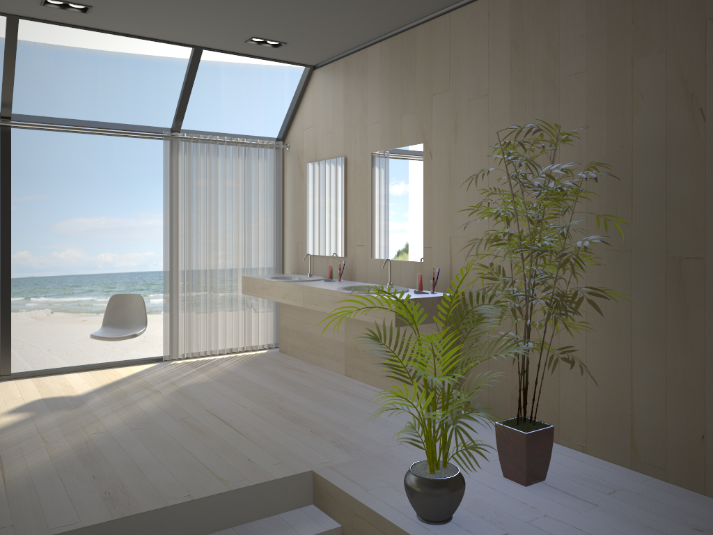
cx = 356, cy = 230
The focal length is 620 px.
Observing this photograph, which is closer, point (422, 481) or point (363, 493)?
point (422, 481)

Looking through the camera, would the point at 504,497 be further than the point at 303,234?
No

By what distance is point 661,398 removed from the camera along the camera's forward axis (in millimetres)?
3004

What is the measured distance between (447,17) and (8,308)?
4.11 m

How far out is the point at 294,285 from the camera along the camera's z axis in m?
5.02

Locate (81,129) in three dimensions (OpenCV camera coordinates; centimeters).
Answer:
(-230, -84, 517)

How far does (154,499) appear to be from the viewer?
2.79m

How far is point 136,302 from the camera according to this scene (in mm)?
5208

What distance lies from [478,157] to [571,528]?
227cm

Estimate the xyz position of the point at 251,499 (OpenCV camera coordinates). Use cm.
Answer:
(-50, 128, 293)

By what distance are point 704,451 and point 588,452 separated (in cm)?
64

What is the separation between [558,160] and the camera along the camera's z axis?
3.50 metres

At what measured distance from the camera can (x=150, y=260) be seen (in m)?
15.3

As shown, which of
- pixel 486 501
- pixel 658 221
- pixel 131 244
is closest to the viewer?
pixel 486 501

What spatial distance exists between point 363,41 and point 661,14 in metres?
2.54

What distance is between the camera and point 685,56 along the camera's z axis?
2.90 m

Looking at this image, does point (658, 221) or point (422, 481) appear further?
point (658, 221)

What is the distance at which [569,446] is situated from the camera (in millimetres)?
3446

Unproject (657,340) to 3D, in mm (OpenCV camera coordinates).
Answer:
(1475, 541, 3020)

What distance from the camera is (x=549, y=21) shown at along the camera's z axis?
3.55 meters

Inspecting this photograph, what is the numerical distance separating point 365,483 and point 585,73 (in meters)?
2.43

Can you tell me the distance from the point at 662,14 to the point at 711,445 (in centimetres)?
204

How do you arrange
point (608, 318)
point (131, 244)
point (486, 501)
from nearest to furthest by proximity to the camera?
point (486, 501) < point (608, 318) < point (131, 244)
